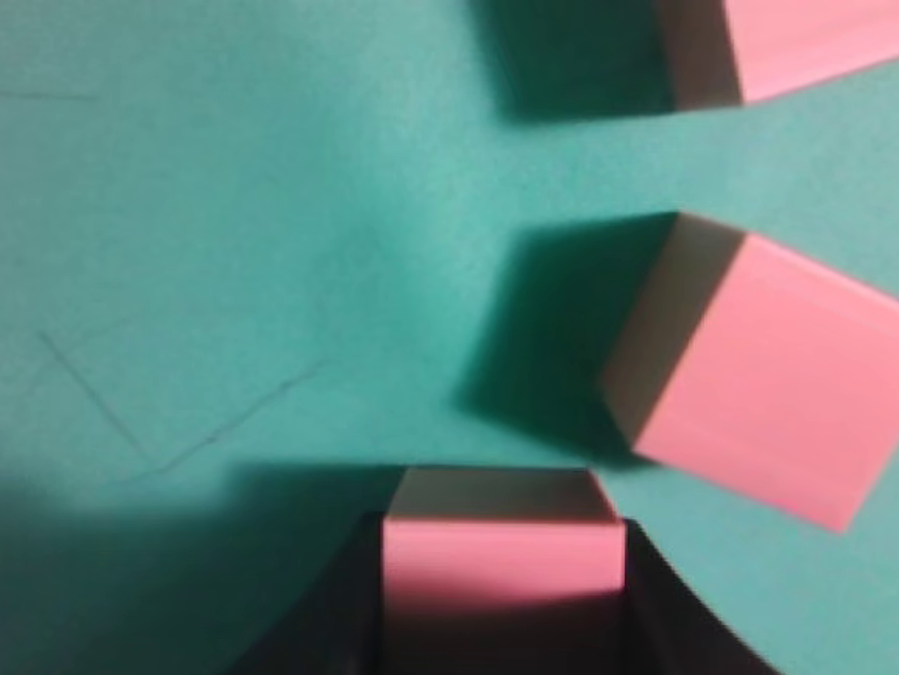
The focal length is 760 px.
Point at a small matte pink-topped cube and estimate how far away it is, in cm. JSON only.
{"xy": [767, 374], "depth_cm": 9.2}
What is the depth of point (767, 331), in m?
0.09
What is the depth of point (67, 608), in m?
0.13
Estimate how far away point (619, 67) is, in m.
0.11
